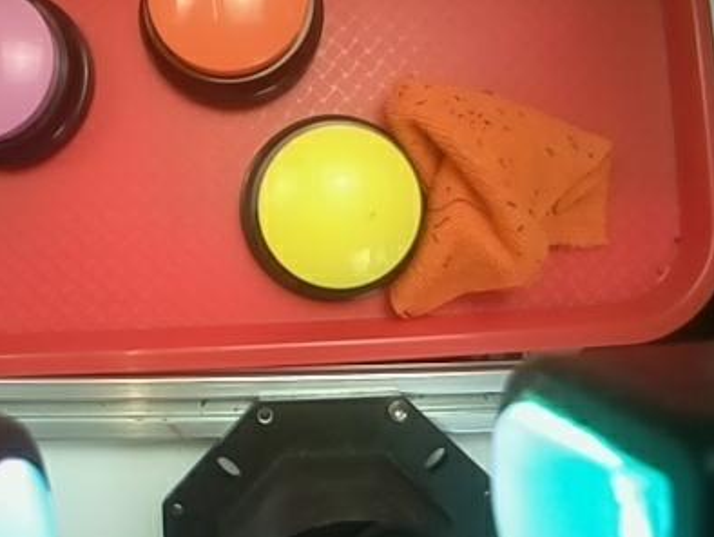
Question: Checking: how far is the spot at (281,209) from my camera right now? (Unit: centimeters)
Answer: I'd say 25.3 cm.

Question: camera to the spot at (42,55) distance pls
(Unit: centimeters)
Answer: It's about 23.7 cm away.

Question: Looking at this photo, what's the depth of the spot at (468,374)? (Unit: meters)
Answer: Its depth is about 0.294 m.

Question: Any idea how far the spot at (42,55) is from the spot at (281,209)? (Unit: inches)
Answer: It's about 4.9 in.

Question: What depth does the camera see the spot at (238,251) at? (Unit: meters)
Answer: About 0.281 m.

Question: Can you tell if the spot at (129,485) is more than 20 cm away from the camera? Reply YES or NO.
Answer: YES.

